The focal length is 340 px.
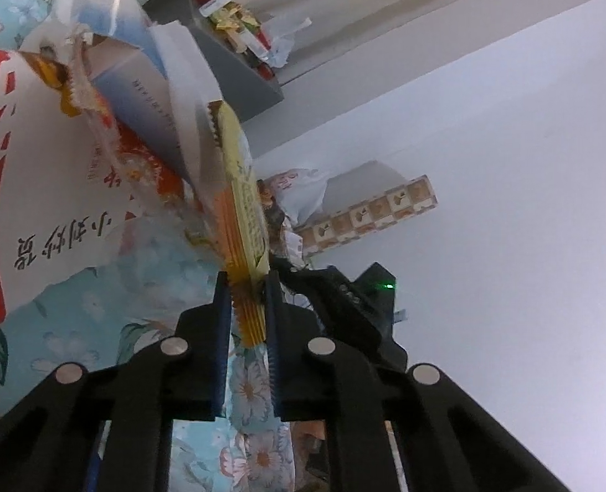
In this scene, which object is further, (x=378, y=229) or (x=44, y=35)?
(x=378, y=229)

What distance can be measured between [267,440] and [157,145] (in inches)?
12.22

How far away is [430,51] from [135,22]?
4.448 ft

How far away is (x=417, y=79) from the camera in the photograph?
116.5 centimetres

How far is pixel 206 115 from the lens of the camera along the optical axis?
142 millimetres

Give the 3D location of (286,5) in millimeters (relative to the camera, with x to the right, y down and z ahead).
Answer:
(-34, -942, 1100)

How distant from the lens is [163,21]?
0.77 meters

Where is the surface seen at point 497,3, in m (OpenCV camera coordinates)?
(0.901, -0.971, 1.003)

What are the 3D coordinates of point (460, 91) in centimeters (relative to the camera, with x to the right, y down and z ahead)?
(73.9, -66.0, 130.5)

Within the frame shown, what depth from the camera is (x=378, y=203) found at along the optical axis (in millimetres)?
1568

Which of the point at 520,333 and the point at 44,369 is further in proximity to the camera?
the point at 520,333

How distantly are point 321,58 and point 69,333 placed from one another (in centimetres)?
147.2

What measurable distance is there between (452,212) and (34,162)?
5.740 feet

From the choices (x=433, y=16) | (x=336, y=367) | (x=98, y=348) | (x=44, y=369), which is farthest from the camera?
(x=433, y=16)

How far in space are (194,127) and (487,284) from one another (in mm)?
1724

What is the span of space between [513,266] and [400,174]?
0.79 meters

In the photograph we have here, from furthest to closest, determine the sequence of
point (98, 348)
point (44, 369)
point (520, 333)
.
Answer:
point (520, 333)
point (98, 348)
point (44, 369)

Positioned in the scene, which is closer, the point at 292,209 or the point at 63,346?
the point at 63,346

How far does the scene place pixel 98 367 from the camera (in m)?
0.17

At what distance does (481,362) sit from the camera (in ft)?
4.92

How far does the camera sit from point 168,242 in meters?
0.28

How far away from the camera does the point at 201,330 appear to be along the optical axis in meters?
0.09

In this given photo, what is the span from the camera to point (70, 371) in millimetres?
59
